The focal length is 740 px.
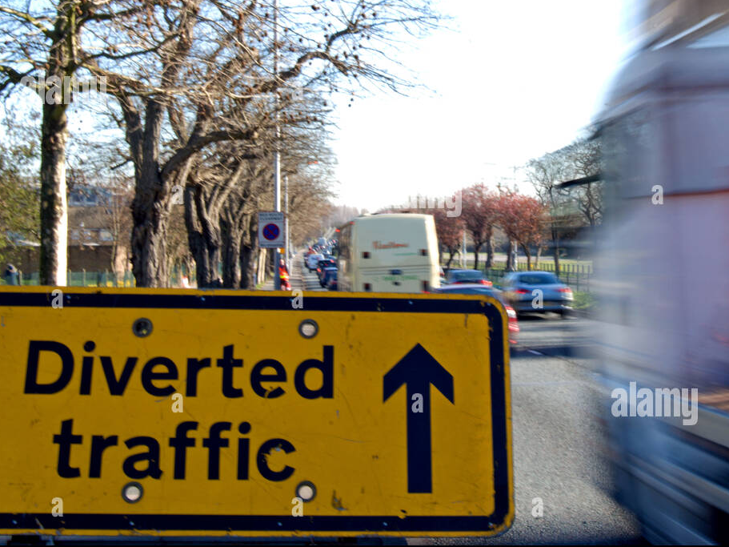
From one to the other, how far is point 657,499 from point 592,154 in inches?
91.9

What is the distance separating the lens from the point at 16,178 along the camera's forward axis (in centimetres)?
3056

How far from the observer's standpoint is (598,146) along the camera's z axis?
4.81 m

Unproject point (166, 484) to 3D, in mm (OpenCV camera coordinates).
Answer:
(-605, 649, 2375)

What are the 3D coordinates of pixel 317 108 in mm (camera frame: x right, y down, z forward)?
(-962, -3382, 15129)

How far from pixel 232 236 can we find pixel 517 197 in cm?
1844

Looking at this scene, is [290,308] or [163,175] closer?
[290,308]

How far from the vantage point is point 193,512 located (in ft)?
7.72

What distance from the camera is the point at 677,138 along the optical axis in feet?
11.7

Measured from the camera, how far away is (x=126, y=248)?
53.4 metres

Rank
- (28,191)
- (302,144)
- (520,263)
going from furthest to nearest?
1. (520,263)
2. (28,191)
3. (302,144)

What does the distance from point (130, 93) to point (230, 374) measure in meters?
9.24

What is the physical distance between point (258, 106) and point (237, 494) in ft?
38.3

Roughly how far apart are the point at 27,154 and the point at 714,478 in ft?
102

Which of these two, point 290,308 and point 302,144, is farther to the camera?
point 302,144

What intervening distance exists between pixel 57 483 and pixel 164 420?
366mm

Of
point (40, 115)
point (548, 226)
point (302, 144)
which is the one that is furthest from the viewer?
point (302, 144)

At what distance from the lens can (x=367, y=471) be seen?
2359 millimetres

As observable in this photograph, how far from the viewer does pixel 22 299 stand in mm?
2478

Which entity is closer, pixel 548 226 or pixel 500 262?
pixel 548 226

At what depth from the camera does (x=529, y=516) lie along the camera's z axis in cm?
518

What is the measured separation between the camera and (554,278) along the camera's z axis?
25.4 m

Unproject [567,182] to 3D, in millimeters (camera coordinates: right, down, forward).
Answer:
(1571, -704, 5600)
